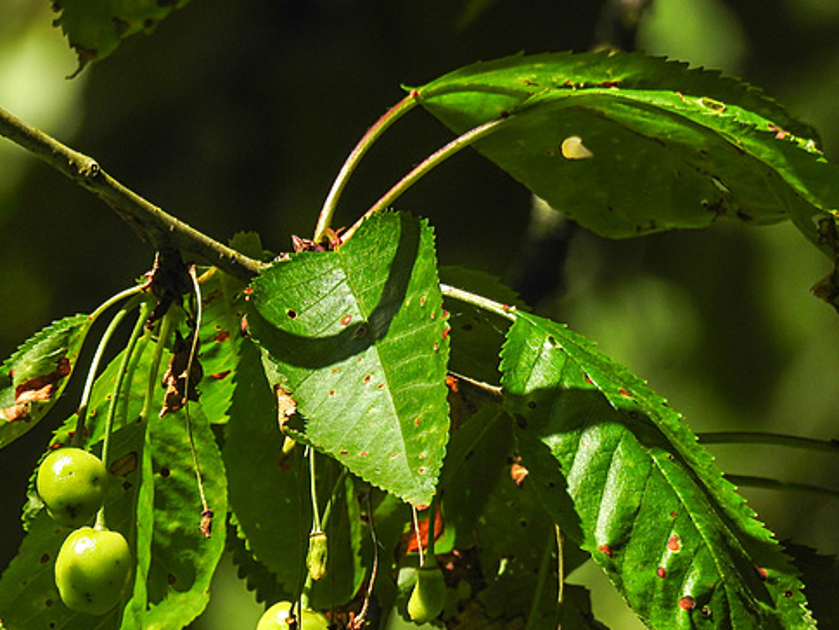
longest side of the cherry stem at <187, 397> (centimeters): 4
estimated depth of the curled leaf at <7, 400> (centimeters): 24
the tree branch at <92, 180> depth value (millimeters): 221
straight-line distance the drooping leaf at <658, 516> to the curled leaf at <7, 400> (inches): 4
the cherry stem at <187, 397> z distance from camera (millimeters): 242
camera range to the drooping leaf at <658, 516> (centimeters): 22
